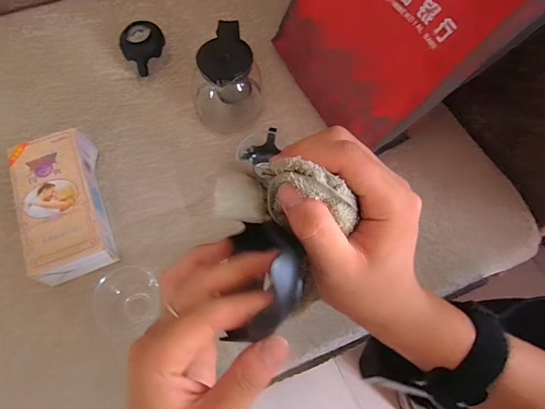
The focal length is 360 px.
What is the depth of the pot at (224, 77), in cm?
53.7
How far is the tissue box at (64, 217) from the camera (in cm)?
49.2
